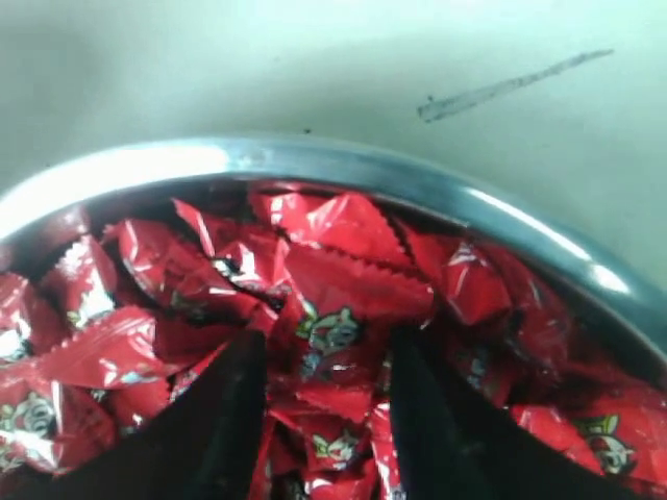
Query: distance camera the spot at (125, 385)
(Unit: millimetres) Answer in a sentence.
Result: Looking through the camera, the spot at (125, 385) is about 124 millimetres away.
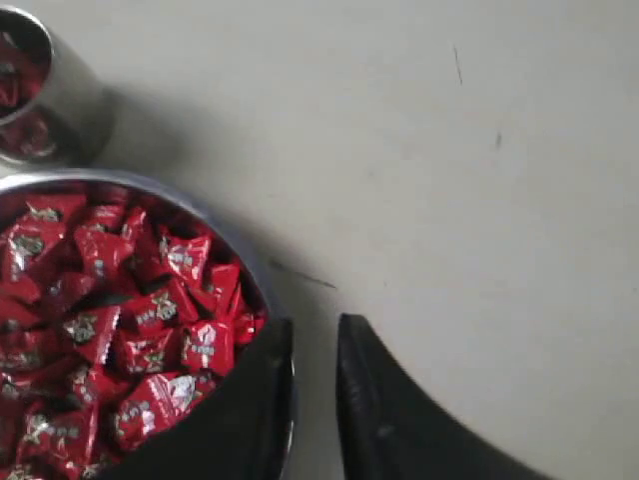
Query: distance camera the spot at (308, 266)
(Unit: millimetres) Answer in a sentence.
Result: Looking through the camera, the spot at (308, 266) is about 285 millimetres away.
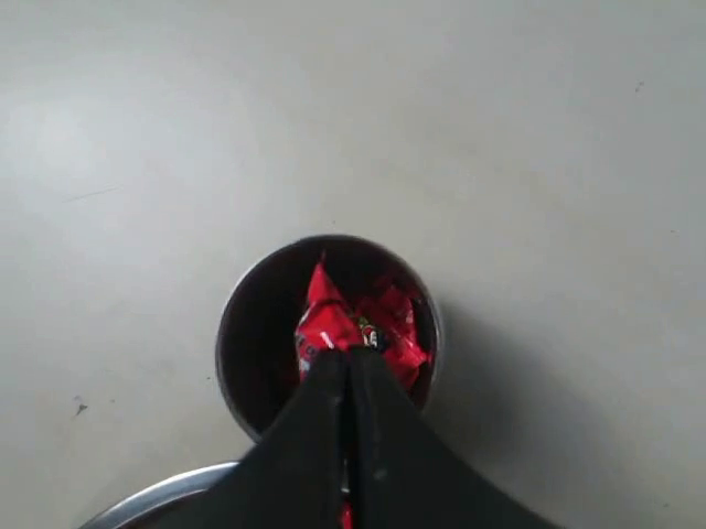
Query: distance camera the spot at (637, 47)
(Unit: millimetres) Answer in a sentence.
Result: Looking through the camera, the spot at (637, 47) is about 247 millimetres away.
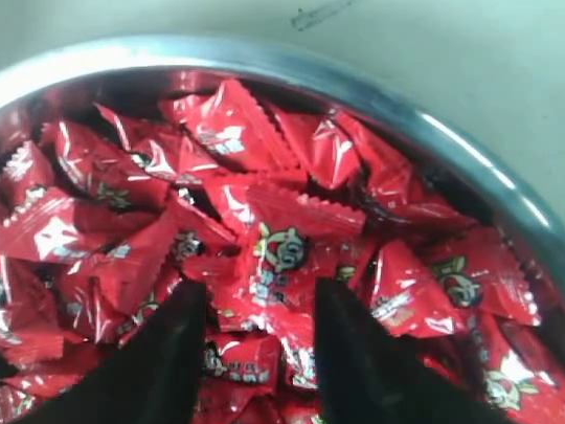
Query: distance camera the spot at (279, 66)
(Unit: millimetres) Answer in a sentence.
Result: Looking through the camera, the spot at (279, 66) is about 115 millimetres away.
